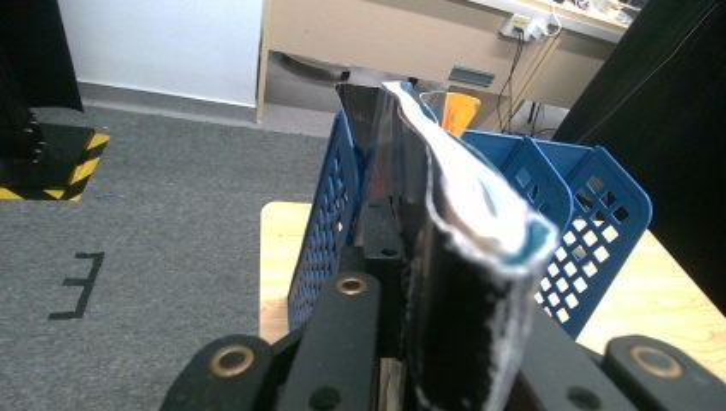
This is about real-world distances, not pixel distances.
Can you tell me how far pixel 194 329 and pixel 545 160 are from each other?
0.979m

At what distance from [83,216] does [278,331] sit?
1026 millimetres

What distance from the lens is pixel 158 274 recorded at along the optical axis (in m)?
1.054

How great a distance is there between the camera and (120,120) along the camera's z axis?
1415 mm

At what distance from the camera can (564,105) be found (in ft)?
6.132

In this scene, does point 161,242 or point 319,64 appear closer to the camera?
point 161,242

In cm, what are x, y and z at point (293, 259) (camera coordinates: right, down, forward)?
(-9.2, 7.1, 49.0)

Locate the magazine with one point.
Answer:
(463,257)

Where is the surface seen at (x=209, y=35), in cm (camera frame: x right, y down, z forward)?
(-55.9, -61.9, 134.1)

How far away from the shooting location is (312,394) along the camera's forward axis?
5.1cm

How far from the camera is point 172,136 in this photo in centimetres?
143.6

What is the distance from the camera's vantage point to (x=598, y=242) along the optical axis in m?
0.335

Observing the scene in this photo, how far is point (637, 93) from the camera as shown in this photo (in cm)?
143.1

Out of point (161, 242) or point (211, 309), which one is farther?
point (161, 242)

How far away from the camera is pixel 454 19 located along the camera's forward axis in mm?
1462

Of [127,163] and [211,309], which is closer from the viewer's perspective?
[211,309]

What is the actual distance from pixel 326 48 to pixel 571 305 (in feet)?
4.542

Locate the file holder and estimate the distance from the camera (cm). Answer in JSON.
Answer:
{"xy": [591, 223], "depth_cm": 34.4}

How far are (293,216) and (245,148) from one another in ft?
3.502
